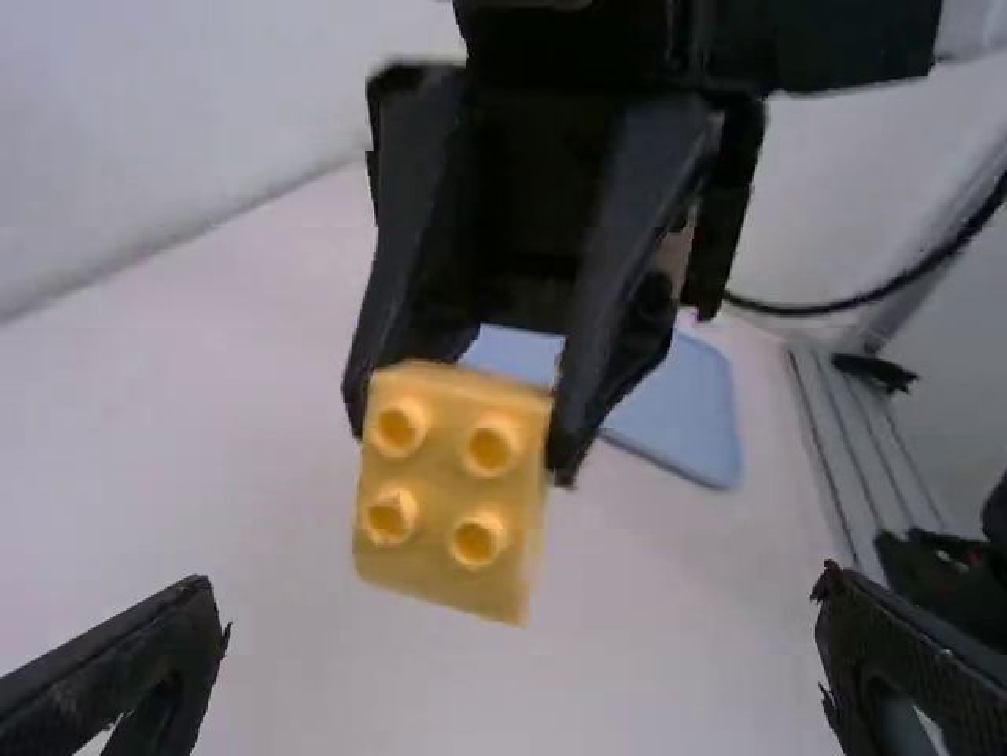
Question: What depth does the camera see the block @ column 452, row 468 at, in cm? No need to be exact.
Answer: About 10cm.

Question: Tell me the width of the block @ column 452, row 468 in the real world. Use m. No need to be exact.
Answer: About 0.03m.

